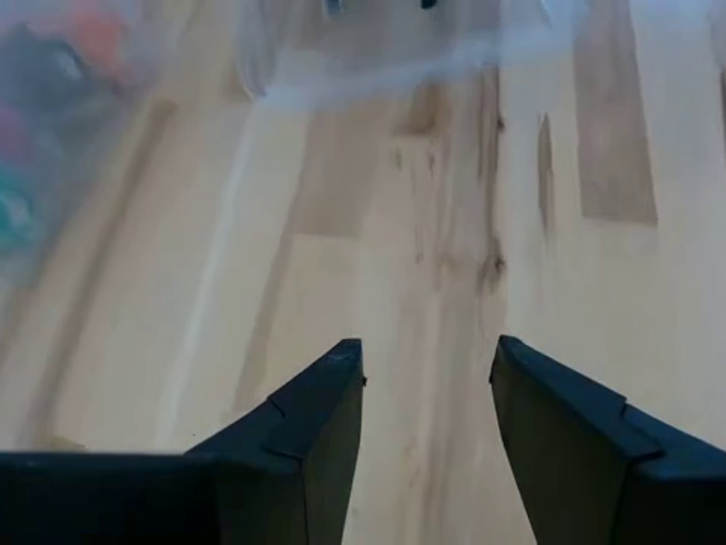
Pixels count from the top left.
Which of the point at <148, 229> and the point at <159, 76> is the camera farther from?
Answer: point at <159, 76>
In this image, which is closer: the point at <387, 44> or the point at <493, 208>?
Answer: point at <493, 208>
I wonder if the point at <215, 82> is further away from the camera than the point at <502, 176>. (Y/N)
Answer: Y.
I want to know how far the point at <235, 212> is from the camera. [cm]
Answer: 32.3
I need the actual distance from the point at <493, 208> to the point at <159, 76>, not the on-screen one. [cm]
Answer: 28.0
